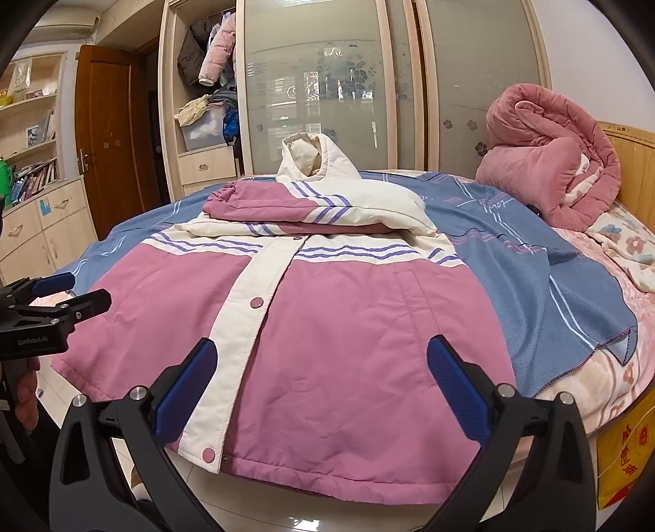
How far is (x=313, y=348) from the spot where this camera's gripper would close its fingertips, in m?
0.09

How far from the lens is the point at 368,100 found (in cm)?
104.6

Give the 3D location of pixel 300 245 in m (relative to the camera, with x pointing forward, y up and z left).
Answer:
(0.373, 0.032, 0.035)

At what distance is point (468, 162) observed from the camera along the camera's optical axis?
1.11 meters

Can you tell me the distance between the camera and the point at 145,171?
1903mm

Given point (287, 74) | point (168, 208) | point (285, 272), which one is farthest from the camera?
point (287, 74)

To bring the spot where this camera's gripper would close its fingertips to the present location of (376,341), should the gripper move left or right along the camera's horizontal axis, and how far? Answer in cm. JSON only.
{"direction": "right", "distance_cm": 4.4}

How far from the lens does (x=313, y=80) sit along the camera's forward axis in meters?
1.02

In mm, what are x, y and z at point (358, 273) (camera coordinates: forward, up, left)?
(286, -8, -40)

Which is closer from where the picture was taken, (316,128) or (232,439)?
(232,439)

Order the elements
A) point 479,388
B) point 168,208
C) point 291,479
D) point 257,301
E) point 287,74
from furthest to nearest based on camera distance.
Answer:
point 287,74
point 168,208
point 257,301
point 291,479
point 479,388

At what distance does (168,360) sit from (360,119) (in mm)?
1270

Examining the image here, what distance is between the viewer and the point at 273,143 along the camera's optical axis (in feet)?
3.98

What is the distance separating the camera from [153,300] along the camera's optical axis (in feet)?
0.82

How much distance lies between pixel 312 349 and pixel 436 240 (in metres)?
0.24

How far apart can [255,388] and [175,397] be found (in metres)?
0.14

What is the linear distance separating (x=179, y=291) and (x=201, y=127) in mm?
1470

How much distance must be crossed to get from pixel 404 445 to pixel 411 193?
15.81 inches

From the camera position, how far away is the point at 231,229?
0.42m

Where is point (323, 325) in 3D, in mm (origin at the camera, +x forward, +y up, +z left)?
(229, -53, 1)

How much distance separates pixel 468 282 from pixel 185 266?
1.176 ft

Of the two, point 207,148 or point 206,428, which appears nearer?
point 206,428

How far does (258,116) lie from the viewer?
1146 millimetres

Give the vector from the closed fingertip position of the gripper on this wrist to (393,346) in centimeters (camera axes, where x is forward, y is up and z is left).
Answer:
(7.6, -3.3, -5.9)

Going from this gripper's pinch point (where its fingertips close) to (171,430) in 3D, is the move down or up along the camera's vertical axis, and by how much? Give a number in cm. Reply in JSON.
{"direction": "down", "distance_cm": 1.9}

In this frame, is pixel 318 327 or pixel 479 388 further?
pixel 318 327

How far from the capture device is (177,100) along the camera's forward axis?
1195 mm
